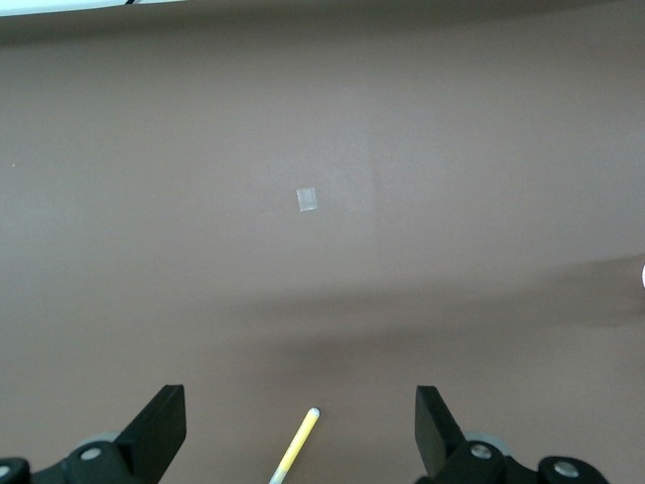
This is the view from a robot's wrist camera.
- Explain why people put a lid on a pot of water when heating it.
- A lid traps heat and steam, so the water boils faster.
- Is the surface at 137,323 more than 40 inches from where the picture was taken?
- nope
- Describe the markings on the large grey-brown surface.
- It is mostly plain and smooth, with a soft dark shadow band across its lower part.
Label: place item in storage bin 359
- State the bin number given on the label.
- Bin 359
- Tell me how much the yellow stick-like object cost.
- Can't tell from the photo.
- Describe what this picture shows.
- A plain grey-brown surface with a small pale square on it, a thin yellow stick-like object at the bottom, and two black gripper fingers at the lower corners.
